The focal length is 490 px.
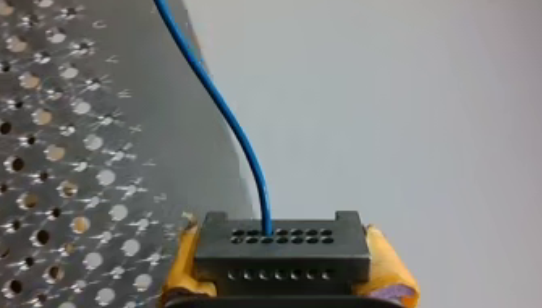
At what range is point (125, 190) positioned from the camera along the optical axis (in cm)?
26.4

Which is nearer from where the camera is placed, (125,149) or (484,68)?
(125,149)

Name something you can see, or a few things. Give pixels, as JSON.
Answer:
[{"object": "blue cable", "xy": [204, 75]}, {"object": "black connector", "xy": [282, 252]}]

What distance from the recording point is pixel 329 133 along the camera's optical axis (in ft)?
1.022

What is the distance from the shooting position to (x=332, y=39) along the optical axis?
1.040 ft

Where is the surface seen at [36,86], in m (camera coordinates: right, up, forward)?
(-0.122, 0.035, 0.258)

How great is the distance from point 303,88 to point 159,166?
10.2cm

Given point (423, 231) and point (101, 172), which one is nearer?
point (101, 172)

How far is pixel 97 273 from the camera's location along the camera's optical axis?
10.03 inches

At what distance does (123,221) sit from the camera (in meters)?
0.261

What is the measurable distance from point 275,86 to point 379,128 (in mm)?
76

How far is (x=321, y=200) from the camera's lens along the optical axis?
0.306m

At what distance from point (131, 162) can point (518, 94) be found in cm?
27.5

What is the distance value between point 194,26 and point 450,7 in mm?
181

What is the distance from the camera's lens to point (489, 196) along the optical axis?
344 mm

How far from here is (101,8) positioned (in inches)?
10.72

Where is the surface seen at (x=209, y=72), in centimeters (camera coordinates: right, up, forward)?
(-3.6, 4.8, 29.0)

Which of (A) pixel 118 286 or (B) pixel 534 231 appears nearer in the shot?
(A) pixel 118 286
